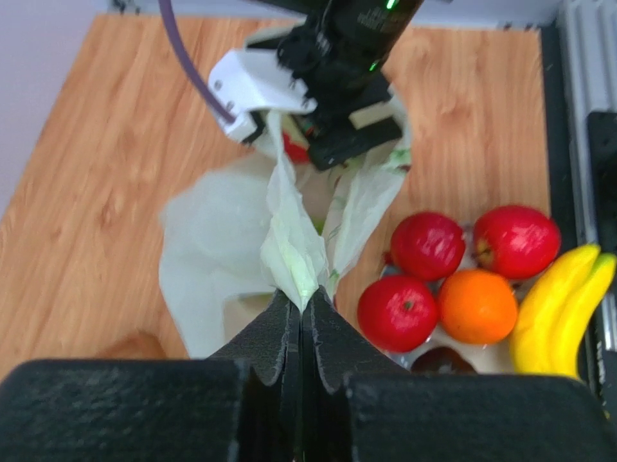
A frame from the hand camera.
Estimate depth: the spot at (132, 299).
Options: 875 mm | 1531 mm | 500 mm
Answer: 500 mm
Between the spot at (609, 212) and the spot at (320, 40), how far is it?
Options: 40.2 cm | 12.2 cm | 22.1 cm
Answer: 40.2 cm
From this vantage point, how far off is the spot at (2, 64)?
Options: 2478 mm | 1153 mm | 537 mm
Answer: 537 mm
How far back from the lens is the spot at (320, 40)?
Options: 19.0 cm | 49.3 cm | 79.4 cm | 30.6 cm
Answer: 30.6 cm
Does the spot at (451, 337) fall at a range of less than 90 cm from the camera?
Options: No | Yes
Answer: Yes
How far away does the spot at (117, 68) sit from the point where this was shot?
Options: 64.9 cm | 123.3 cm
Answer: 64.9 cm
